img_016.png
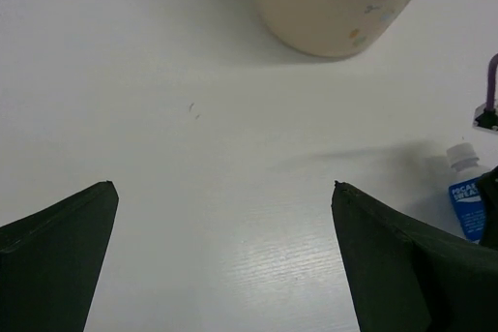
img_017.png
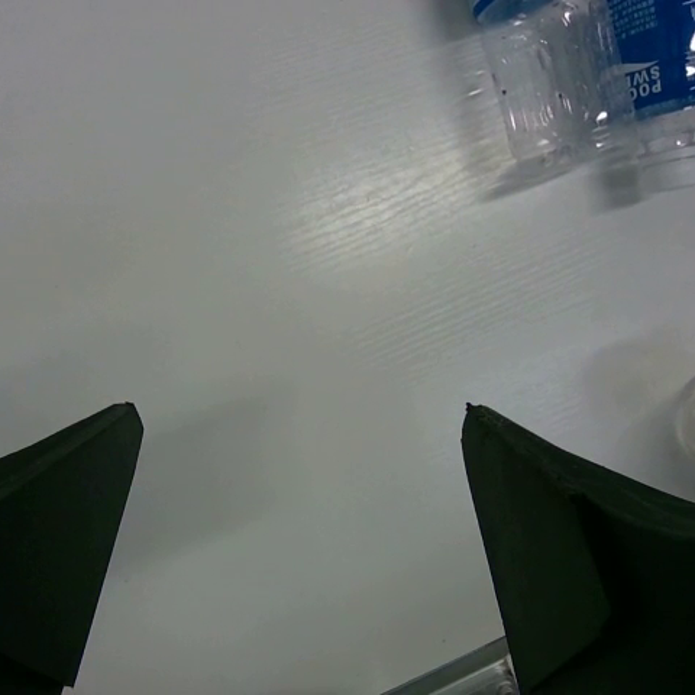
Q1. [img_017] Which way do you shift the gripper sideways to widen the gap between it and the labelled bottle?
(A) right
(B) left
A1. (B)

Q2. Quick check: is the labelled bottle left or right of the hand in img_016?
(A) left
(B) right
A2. (B)

